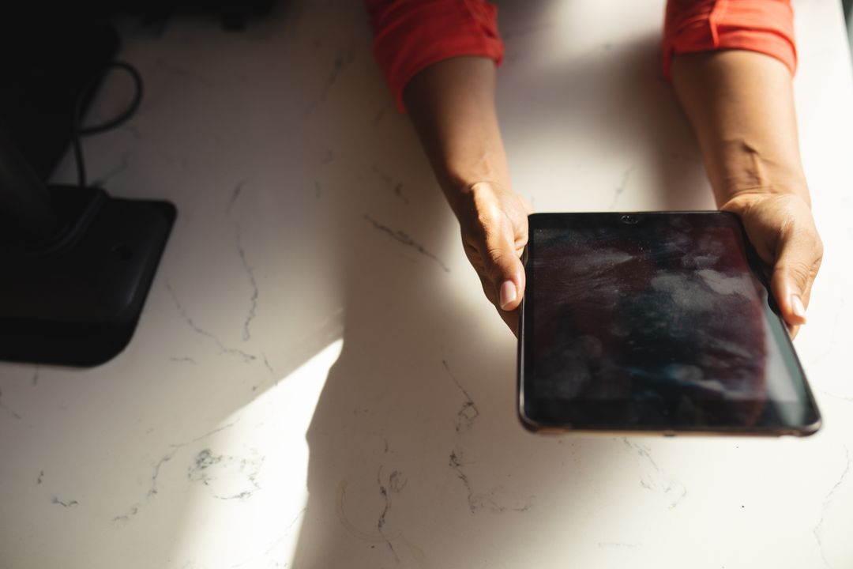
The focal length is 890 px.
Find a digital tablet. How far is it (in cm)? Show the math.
Position in the image: (654, 329)
Edge pixels: (526, 288), (806, 378)
Apparent size = √((806 - 526)² + (378 - 288)²) = 294 px
Actual size ≈ 15.5 cm
Depth = focal length · actual size / apparent size = 890 · 15.5 / 294 = 46.9 cm
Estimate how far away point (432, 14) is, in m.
0.63
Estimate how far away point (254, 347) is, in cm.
57.7
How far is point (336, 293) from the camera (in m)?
0.59
